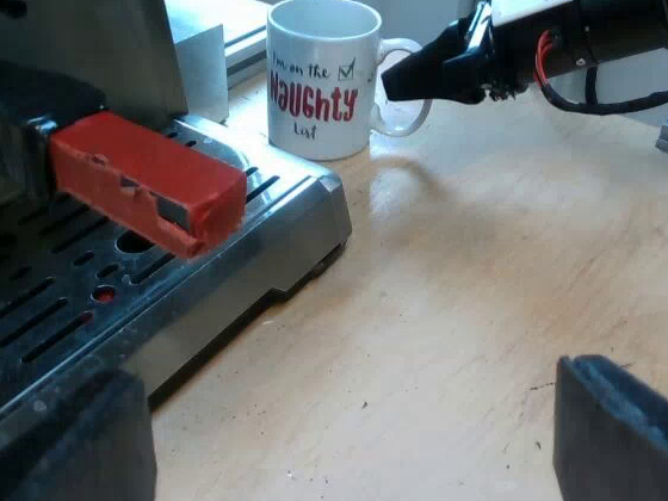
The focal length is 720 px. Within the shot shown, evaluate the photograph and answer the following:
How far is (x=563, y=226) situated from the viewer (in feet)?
1.621

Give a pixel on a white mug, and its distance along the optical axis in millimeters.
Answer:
(321, 73), 492 millimeters

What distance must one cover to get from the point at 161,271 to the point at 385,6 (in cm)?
102.5

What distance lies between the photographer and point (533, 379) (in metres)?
0.382

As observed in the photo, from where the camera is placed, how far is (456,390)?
1.225 feet

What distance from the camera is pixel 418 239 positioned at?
474mm

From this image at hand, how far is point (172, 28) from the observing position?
0.522 meters

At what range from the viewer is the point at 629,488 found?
92mm

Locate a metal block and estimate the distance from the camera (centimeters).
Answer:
(204, 67), 53.7 centimeters

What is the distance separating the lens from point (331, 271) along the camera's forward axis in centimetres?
44.3

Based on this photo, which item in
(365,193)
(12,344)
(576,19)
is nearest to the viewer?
(12,344)

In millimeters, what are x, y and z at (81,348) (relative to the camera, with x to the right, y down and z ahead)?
(-107, 42, 309)

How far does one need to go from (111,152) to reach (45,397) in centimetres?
15.9

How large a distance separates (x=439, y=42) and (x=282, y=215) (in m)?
0.182

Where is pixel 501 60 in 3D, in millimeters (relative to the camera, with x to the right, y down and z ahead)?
(103, -117, 448)

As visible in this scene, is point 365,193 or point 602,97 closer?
point 365,193

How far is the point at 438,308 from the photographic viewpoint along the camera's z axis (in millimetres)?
422

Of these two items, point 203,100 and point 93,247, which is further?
point 203,100

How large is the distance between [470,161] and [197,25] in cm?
22.6
